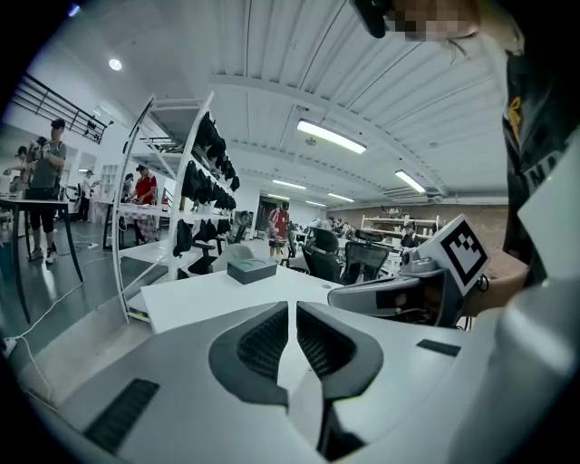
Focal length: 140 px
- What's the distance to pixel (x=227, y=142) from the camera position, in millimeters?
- 2986 millimeters.
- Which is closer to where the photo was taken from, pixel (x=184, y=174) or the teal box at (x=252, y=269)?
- The teal box at (x=252, y=269).
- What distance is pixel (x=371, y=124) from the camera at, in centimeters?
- 169.4 centimeters.
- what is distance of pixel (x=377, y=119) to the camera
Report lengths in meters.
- 1.572 meters.
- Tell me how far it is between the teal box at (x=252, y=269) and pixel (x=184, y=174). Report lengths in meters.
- 0.806 meters.
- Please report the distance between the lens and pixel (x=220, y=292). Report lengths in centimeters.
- 51.0 centimeters.
